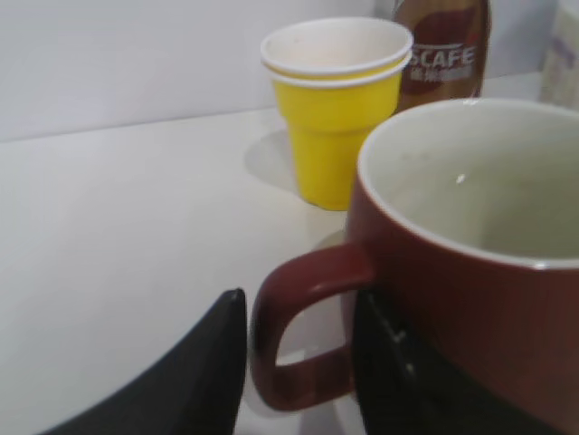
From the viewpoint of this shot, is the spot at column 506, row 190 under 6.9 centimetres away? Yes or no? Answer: no
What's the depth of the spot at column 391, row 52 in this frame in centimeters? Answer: 21.7 centimetres
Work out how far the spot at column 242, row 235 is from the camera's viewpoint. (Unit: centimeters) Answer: 23.2 centimetres
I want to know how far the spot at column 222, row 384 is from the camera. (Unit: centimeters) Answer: 8.8 centimetres
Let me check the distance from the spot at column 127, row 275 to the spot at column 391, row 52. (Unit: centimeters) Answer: 16.8 centimetres
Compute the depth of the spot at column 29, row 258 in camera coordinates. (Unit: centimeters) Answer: 23.3 centimetres
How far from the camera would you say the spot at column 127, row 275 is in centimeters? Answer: 21.6 centimetres
